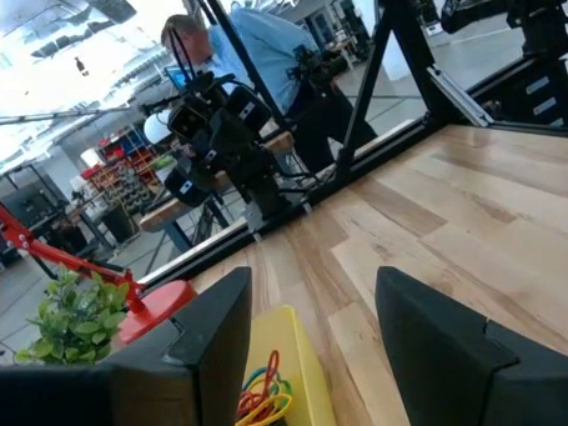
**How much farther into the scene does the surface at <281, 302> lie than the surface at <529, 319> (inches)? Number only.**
8

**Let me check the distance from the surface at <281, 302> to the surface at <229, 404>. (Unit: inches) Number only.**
17

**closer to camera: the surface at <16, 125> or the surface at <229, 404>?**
surface at <229, 404>

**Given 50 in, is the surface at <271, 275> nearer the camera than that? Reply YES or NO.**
YES

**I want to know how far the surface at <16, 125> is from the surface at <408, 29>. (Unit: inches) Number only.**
181

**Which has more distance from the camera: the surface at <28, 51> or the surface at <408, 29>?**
surface at <28, 51>

